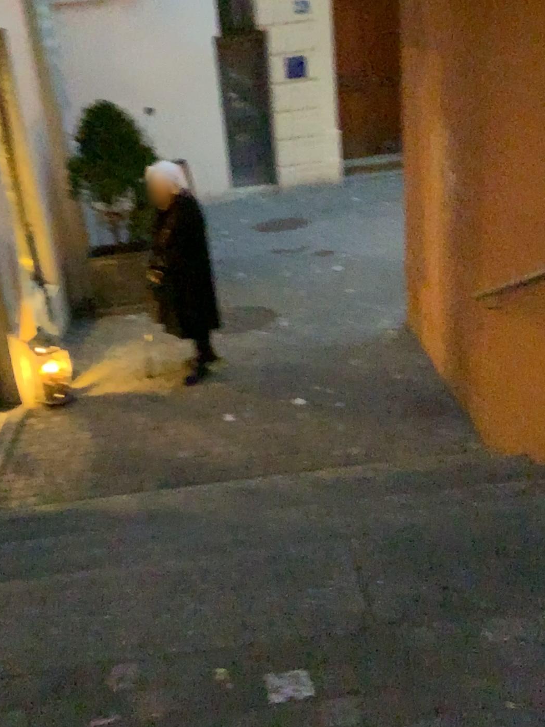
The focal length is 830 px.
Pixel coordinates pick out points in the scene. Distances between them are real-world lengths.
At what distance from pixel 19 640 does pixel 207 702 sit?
0.56 m

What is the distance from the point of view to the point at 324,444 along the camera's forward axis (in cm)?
472

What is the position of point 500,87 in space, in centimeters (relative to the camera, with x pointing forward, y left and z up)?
(364, -101, 121)

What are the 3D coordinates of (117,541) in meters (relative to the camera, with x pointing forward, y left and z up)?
(2.74, 0.51, -0.59)

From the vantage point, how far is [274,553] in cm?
239

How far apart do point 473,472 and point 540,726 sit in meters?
1.92

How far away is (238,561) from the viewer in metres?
2.38

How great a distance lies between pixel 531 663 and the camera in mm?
1894

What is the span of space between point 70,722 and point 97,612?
0.37m

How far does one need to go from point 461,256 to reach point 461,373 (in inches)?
27.3

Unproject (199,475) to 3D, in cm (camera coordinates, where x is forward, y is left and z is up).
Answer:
(436, 38, -59)

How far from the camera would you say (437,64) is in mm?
4627

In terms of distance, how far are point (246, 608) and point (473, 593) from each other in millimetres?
579

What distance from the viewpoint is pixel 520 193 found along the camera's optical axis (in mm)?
3524

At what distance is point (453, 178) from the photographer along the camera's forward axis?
14.8 ft

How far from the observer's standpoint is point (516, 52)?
11.2 feet

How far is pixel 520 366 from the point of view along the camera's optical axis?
378 cm

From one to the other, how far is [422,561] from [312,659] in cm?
48
